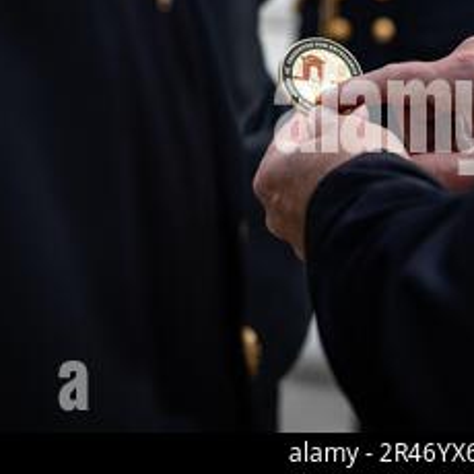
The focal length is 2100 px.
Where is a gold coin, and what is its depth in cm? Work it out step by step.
Position in the image: (316, 71)
Edges: (283, 87), (349, 52)
Span in pixels = √((349 - 283)² + (87 - 52)²) = 75 px
True span ≈ 4.1 cm
Depth = focal length × true span / span in pixels = 2100 × 4.1 / 75 = 114.8 cm
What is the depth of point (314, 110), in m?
1.132
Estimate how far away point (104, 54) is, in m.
1.294
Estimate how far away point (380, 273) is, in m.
1.044
